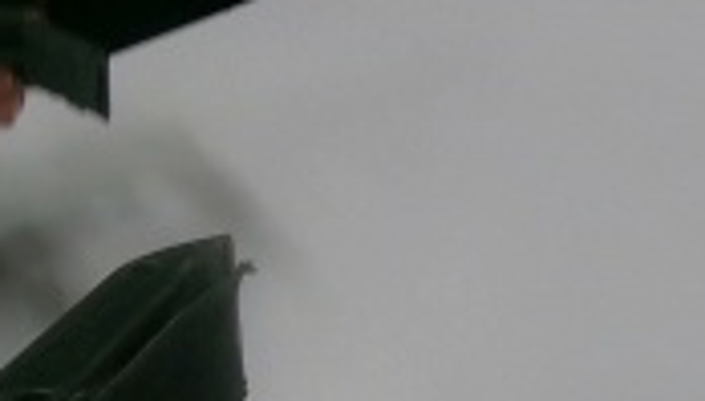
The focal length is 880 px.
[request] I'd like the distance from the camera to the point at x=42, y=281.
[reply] 15.9 in
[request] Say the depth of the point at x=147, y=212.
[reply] 16.9 in
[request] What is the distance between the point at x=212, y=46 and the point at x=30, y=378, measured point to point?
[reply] 20.3 in
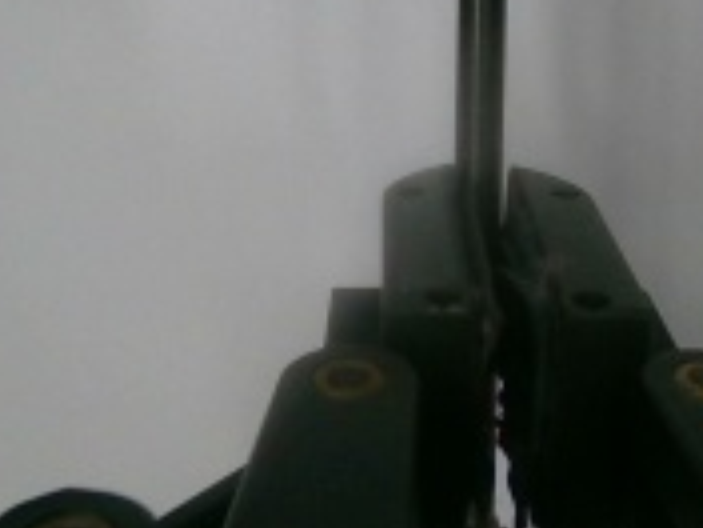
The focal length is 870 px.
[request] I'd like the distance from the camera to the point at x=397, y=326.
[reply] 3.0 in
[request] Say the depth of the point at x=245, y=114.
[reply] 6.6 in
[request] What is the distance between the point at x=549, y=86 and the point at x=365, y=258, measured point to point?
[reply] 1.9 in
